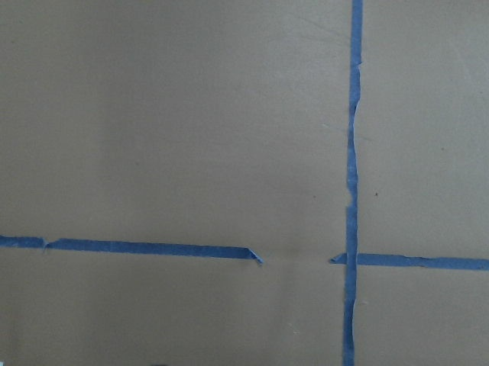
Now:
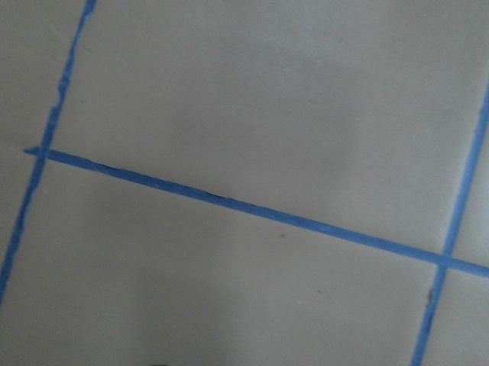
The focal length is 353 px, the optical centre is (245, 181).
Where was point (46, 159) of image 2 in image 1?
[357, 265]
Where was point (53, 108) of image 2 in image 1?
[348, 209]
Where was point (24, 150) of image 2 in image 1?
[330, 261]
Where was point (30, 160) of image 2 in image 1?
[340, 270]
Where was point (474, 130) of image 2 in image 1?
out of view
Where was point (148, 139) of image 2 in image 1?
[457, 217]
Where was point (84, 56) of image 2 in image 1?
[365, 147]
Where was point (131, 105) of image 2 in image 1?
[428, 186]
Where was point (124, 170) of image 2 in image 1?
[443, 257]
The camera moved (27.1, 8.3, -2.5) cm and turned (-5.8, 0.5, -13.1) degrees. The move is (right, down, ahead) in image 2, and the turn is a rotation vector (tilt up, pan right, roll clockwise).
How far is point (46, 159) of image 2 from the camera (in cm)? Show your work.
In image 1: (357, 265)
Lens distortion: small
Corrected for the turn = (357, 265) rotated by (5.8, -0.5, 13.1) degrees = (334, 250)
Shift in x = 334 − 46 = 288 px
Pixels from centre = 334 − 245 = 89 px
Depth = (focal length × move right − pixels from centre × move ahead) / shift = (353 × 27.1 − 89 × (-2.5)) / 288 = (9566.3 − (-222.5)) / 288 = 9788.8 / 288 = 34.0 cm
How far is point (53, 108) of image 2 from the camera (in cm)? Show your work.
In image 1: (348, 209)
Lens distortion: small
Corrected for the turn = (348, 209) rotated by (5.8, -0.5, 13.1) degrees = (339, 196)
Shift in x = 339 − 53 = 286 px
Pixels from centre = 339 − 245 = 94 px
Depth = (focal length × move right − pixels from centre × move ahead) / shift = (353 × 27.1 − 94 × (-2.5)) / 286 = (9566.3 − (-235)) / 286 = 9801.3 / 286 = 34.3 cm
